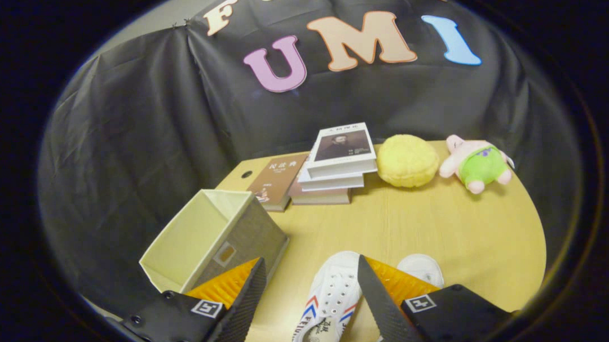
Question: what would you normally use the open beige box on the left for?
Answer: storing small items

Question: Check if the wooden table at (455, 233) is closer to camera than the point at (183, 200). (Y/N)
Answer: Y

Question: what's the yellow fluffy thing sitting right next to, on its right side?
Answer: A pink and green plush toy is just to its right.

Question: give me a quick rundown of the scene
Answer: A light wood table holds an open fabric bin, some books, a pair of white shoes and a couple of soft plush items. Black cloth hangs behind it with colorful letters on it. The gripper's two fingers come in from the bottom of the frame.

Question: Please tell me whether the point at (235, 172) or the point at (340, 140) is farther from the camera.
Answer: the point at (235, 172)

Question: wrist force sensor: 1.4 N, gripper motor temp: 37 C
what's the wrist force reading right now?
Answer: The wrist force sensor reads 1.4 N.

